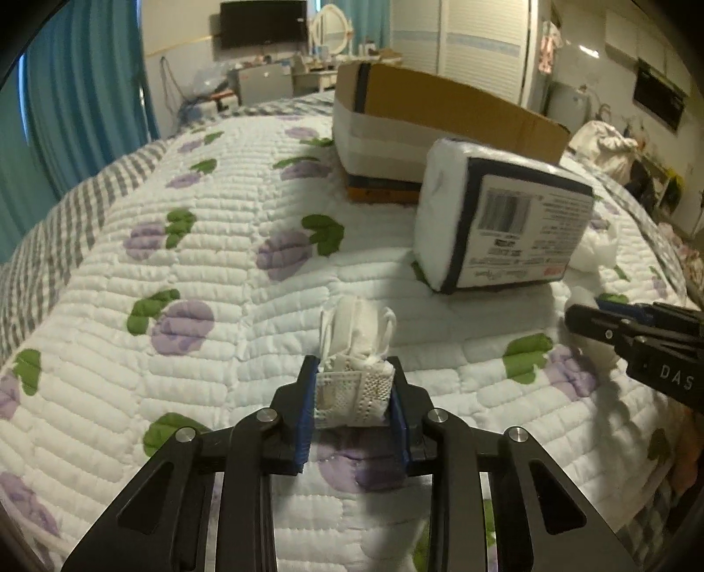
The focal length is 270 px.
- depth reading for the lacy cloth seen at 354,387 (mm): 100
- the spot at pixel 180,256 camera depth (mm): 180
- estimated depth of the quilt seen at 198,247 (mm): 187
- the pack seen at 506,225 z-depth (mm): 120
- range to the spot at pixel 333,457 (mm): 96
